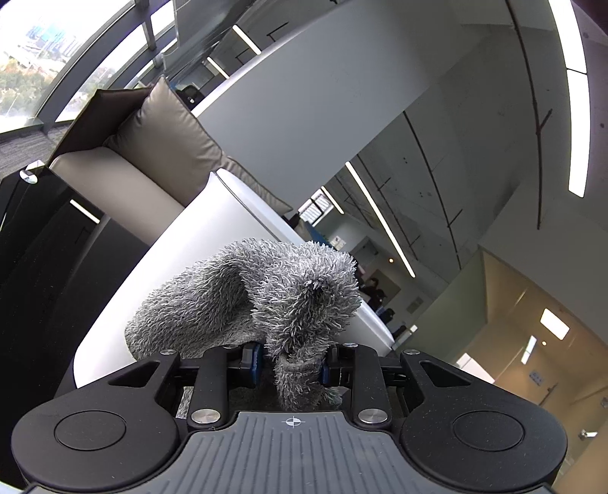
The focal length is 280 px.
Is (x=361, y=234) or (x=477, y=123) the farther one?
(x=361, y=234)

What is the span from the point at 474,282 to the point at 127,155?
17.114 feet

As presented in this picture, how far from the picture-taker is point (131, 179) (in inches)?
37.21

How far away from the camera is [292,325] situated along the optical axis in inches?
4.39

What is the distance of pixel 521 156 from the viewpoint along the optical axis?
2981 millimetres

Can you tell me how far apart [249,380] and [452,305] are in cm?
518.4

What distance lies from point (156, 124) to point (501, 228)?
447.4 cm

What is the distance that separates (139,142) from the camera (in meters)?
1.076

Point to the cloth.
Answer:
[265, 300]

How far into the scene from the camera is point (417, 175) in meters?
5.299

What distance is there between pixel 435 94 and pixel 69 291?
193.49 inches

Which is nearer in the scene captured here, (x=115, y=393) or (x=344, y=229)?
(x=115, y=393)

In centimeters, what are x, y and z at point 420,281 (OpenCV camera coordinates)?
(335.9, 37.2, 695.5)

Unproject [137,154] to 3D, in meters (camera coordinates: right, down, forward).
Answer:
(-0.710, -0.520, 1.100)

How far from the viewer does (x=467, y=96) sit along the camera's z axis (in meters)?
2.844

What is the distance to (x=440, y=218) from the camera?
5809 millimetres

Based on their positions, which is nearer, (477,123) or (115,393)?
(115,393)

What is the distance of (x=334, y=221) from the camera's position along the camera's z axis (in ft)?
23.170
